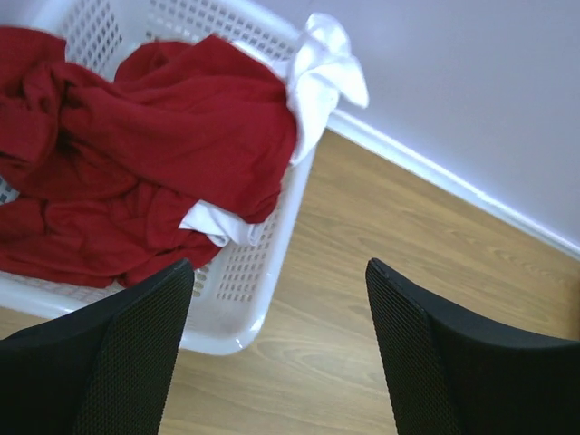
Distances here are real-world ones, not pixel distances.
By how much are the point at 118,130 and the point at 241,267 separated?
0.167 meters

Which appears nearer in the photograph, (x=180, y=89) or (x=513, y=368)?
(x=513, y=368)

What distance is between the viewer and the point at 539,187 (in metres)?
0.549

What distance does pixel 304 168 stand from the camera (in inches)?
14.07

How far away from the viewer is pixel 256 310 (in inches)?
12.17

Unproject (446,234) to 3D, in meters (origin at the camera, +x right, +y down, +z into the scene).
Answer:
(0.241, 0.019, 0.553)

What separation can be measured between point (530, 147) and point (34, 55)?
562 millimetres

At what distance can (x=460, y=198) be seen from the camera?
1.913 feet

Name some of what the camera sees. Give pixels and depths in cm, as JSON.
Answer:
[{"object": "white lattice basket", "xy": [241, 281], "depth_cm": 34.6}, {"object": "white t-shirt", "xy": [321, 64], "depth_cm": 36.6}, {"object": "dark red t-shirt", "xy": [136, 173], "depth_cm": 31.2}]

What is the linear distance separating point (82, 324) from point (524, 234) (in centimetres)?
71.2

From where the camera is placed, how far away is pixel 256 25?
1.276 ft

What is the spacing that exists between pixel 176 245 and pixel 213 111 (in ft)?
0.450

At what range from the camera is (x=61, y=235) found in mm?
328

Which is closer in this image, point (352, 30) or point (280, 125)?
point (280, 125)

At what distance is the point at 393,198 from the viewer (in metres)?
0.530

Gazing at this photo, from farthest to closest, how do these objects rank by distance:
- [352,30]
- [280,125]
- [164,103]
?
[352,30] > [280,125] > [164,103]

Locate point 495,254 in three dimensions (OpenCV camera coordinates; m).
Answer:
(0.337, 0.054, 0.584)

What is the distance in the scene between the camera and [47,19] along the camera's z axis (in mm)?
296
